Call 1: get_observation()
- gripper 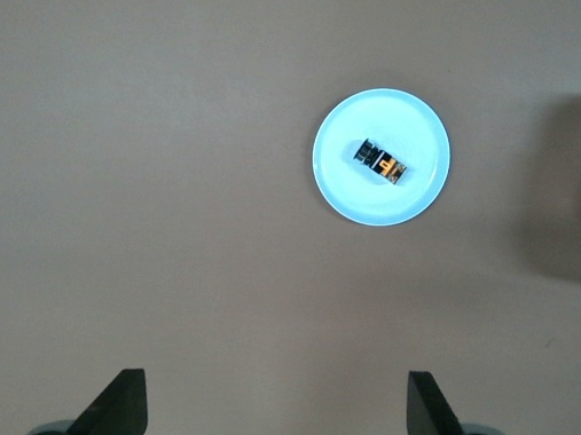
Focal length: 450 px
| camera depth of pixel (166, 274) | 0.68 m |
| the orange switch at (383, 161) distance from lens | 0.58 m |
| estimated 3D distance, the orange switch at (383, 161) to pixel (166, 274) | 0.36 m |
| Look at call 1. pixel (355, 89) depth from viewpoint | 0.61 m |
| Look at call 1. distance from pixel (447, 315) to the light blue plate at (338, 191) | 0.25 m |
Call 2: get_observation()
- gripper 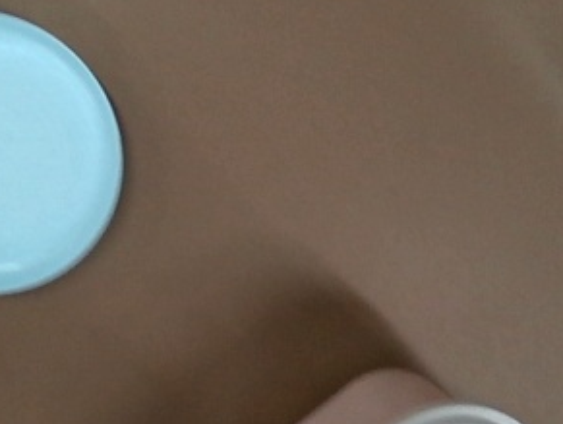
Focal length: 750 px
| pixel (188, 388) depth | 0.55 m |
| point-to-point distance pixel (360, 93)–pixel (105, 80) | 0.18 m |
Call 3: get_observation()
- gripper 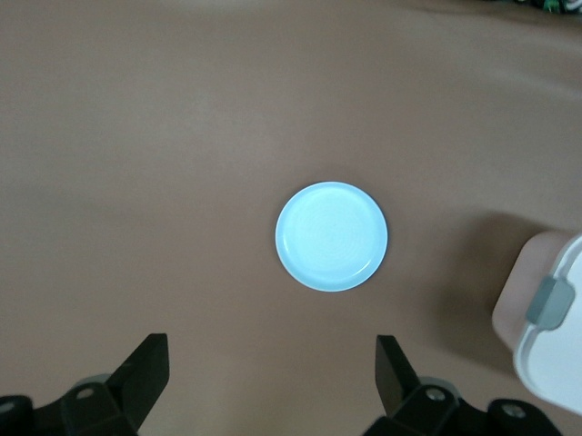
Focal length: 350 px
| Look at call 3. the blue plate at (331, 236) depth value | 0.60 m |
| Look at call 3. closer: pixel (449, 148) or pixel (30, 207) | pixel (449, 148) |
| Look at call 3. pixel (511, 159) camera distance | 0.56 m |
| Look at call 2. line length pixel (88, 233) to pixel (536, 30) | 0.35 m |
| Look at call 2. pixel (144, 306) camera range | 0.54 m |
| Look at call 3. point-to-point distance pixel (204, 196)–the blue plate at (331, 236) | 0.23 m |
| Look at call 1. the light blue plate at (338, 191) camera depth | 0.63 m |
